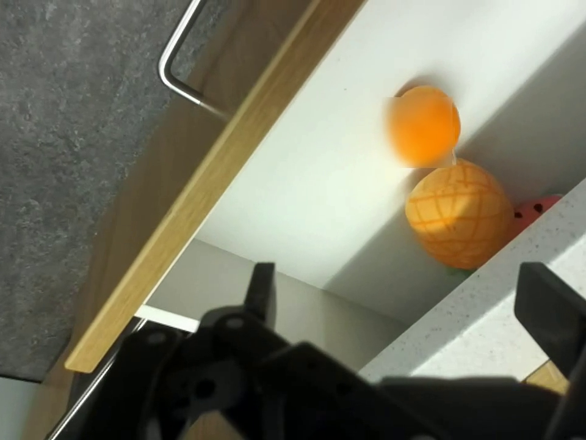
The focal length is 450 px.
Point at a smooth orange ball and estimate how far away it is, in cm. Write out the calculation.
Pixel: (425, 125)
Endpoints: (423, 85), (423, 168)
Size in the image = 168 - 85 = 83 px
Actual size ≈ 6.1 cm
Distance from the camera = focal length * actual size / size in the image = 450 * 6.1 / 83 = 33.1 cm
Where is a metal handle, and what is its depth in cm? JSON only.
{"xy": [165, 63], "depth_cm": 28.5}
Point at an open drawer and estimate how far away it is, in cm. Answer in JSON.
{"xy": [306, 189], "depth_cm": 38.3}
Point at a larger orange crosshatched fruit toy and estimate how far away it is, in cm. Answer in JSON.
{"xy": [458, 214], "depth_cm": 33.8}
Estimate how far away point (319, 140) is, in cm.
35.6
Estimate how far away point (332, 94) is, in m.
0.334
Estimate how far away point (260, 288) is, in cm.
13.5
